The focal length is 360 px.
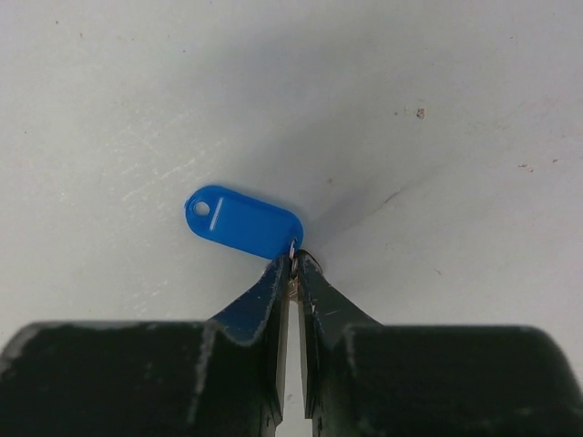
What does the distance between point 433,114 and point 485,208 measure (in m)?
0.051

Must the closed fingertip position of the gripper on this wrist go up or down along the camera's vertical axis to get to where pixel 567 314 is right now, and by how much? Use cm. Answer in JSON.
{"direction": "down", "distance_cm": 3.2}

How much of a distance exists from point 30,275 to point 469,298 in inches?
7.64

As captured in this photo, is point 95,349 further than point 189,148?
No

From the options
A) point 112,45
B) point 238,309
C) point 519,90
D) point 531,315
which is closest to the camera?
point 238,309

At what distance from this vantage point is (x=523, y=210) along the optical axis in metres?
0.165

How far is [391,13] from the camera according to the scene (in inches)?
5.38

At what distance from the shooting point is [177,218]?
144mm

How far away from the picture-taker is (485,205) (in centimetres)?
16.2

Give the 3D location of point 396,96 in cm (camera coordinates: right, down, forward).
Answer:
(4.1, -5.1, 14.5)

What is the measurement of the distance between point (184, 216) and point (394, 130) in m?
0.094

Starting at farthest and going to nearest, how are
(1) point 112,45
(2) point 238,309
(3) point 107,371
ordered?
1. (1) point 112,45
2. (2) point 238,309
3. (3) point 107,371

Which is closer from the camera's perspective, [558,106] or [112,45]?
[112,45]

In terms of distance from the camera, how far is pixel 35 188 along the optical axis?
133mm

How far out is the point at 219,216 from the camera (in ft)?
0.470

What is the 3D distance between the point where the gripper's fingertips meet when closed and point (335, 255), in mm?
20

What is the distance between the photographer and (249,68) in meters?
0.134

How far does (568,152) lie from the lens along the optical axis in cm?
16.2

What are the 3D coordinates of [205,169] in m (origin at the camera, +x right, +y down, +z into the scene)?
(-0.036, -0.020, 0.141)

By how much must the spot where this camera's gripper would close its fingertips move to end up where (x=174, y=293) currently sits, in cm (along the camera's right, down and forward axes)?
(-5.0, 1.4, 0.1)

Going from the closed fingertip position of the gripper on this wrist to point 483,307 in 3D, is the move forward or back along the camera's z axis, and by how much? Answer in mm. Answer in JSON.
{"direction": "forward", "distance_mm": 25}

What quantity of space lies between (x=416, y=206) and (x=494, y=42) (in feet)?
0.243

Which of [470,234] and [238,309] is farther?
[470,234]

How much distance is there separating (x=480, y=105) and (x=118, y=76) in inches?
5.71

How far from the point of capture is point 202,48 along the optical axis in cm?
13.0

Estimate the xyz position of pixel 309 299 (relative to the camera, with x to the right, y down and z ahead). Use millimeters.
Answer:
(4, 21, 96)

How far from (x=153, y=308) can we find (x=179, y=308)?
0.011m
